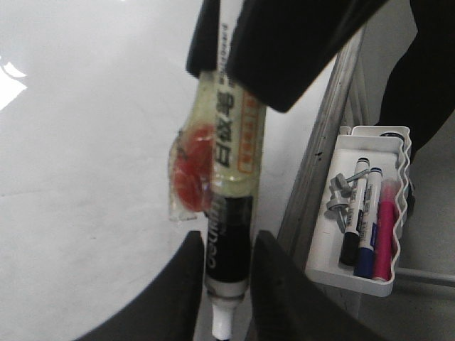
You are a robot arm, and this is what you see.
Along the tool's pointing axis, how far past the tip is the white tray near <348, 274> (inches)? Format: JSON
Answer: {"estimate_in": 7.6}
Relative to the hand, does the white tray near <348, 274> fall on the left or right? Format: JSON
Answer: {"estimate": "right"}
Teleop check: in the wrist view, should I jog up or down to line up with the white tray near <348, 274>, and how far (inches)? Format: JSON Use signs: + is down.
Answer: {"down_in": 6.5}
